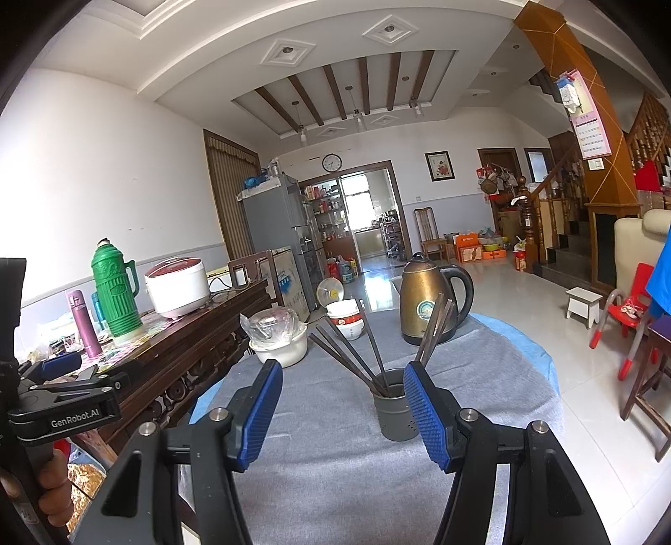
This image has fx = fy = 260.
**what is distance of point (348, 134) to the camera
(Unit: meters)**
4.175 m

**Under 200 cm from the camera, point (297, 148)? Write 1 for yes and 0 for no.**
0

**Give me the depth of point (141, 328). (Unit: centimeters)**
63.9 cm

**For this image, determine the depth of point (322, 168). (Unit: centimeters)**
446.6 cm

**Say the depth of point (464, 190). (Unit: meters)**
4.245 m

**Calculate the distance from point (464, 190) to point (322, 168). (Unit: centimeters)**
275.1 cm

